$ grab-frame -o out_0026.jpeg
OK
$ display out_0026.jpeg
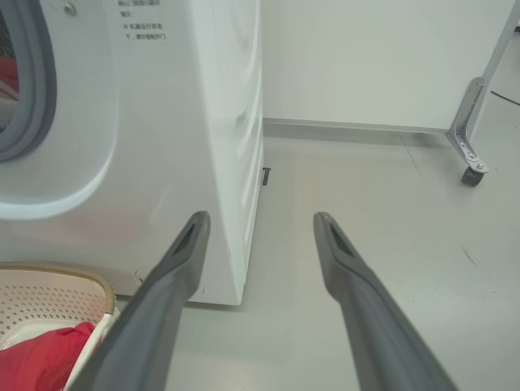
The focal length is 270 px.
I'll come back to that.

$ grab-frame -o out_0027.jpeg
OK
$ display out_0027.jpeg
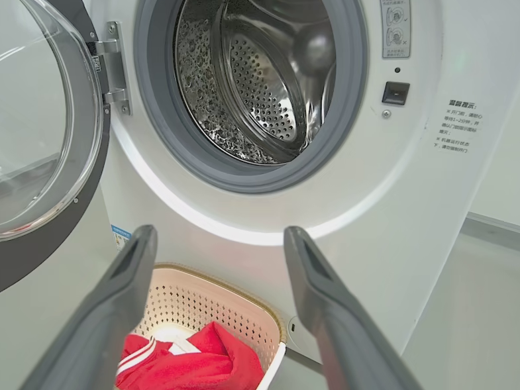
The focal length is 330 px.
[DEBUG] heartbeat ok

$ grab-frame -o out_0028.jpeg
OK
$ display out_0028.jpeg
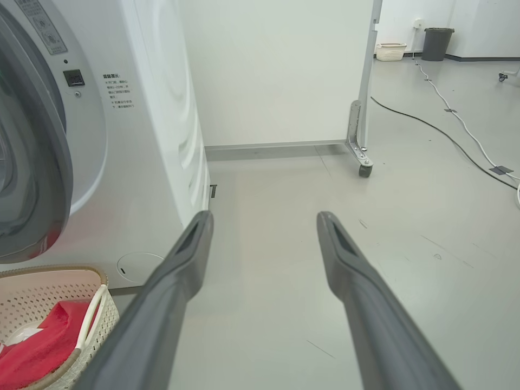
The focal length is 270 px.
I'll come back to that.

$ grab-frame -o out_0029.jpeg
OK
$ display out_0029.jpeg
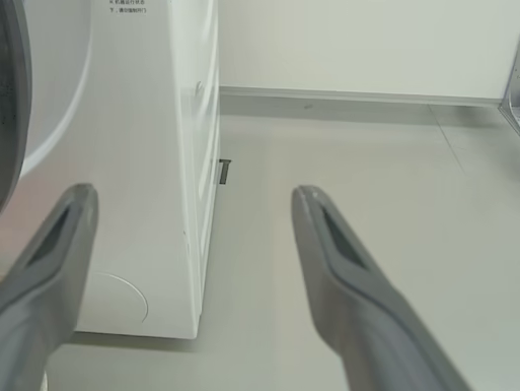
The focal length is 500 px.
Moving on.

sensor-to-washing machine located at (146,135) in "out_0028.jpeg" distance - 39.0 cm
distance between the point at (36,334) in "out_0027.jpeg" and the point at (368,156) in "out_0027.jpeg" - 64.6 cm
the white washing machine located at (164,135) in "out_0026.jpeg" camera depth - 23.9 cm
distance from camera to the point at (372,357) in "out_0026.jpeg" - 5.9 cm
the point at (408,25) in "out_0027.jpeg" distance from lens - 32.8 cm
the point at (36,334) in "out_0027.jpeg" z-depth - 54.1 cm
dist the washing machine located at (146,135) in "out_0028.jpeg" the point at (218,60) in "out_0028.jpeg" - 60.5 cm
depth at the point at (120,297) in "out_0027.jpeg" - 7.1 cm
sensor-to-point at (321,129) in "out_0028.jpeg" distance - 102.7 cm
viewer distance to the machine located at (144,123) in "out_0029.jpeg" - 41.4 cm
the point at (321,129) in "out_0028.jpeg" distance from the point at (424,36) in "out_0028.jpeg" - 285.0 cm
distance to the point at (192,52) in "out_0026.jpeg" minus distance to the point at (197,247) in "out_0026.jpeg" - 11.0 cm
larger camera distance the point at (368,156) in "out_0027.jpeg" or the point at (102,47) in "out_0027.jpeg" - the point at (102,47) in "out_0027.jpeg"
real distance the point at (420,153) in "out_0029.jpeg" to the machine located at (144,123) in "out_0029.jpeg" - 72.2 cm
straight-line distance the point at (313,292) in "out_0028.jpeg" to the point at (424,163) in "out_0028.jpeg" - 76.7 cm
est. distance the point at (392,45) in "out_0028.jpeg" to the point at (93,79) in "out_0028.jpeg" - 333.9 cm
